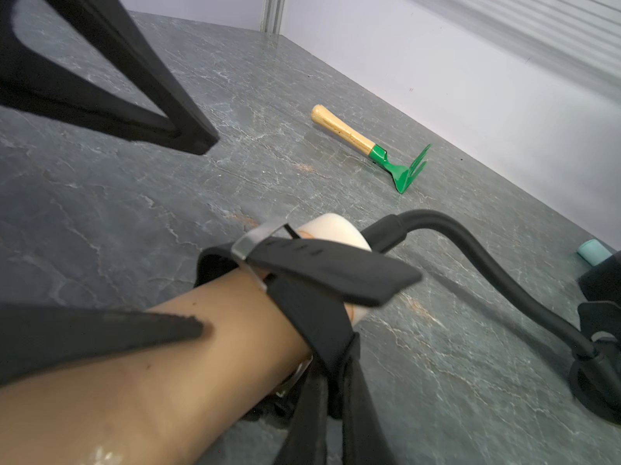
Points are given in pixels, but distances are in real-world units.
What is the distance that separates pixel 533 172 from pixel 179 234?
1.814 ft

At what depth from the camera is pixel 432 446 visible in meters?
0.13

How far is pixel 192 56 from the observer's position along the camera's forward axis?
1.257 feet

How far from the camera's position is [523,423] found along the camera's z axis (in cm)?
15.4

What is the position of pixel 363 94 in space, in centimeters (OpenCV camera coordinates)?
(11.3, -26.8, 52.8)

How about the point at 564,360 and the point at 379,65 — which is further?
the point at 379,65

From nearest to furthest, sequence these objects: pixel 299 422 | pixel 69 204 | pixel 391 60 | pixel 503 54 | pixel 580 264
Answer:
1. pixel 299 422
2. pixel 69 204
3. pixel 580 264
4. pixel 503 54
5. pixel 391 60

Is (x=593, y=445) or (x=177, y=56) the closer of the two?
(x=593, y=445)

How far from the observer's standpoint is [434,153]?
42.3cm

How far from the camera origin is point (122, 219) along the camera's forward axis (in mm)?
174

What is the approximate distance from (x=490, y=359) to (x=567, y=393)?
0.06 m

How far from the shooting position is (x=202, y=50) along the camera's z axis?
41.1 centimetres

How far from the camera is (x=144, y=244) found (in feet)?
0.54

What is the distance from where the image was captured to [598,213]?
0.39 meters

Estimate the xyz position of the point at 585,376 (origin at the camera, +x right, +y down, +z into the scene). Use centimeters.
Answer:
(20.5, 10.0, 17.9)

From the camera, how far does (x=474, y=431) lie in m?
0.14

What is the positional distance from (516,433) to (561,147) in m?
0.46

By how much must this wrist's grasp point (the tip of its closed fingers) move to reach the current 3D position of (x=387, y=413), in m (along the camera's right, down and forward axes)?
(0.033, 0.042, 0.042)

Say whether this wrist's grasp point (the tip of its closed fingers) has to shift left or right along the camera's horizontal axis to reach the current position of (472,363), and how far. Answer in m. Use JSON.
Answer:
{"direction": "right", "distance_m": 0.103}

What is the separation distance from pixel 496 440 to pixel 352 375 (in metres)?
0.13

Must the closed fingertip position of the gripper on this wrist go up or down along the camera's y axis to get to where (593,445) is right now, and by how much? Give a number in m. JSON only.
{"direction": "down", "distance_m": 0.080}

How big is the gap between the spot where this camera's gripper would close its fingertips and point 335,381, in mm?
12

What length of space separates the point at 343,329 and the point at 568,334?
190mm

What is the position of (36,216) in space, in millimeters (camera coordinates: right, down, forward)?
(-153, -9, 160)

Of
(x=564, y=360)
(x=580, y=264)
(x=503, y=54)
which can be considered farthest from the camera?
(x=503, y=54)

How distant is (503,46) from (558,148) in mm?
183

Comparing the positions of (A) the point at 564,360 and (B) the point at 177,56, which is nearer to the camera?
(A) the point at 564,360
